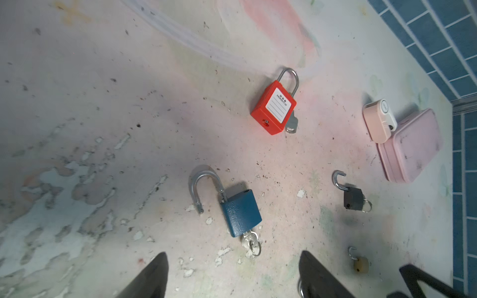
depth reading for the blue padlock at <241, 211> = 174 millimeters
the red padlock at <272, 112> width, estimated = 42 millimeters
